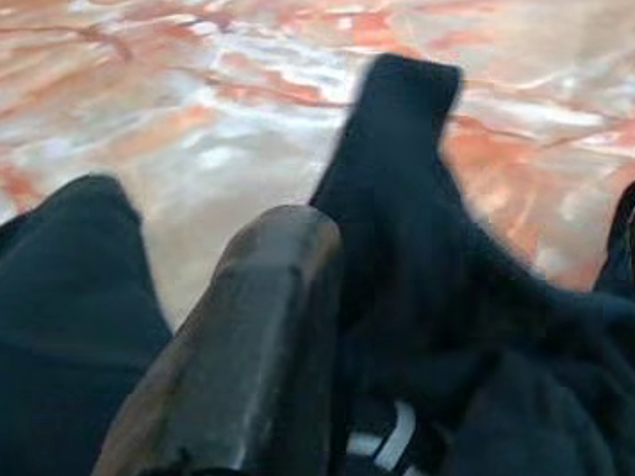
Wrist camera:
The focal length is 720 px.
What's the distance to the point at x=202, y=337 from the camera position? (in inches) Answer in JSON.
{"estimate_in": 2.6}
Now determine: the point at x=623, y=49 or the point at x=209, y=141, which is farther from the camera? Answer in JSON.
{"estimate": "point at x=623, y=49"}
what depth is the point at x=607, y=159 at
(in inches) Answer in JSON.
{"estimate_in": 14.0}
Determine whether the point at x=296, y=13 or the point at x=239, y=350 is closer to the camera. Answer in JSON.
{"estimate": "point at x=239, y=350"}
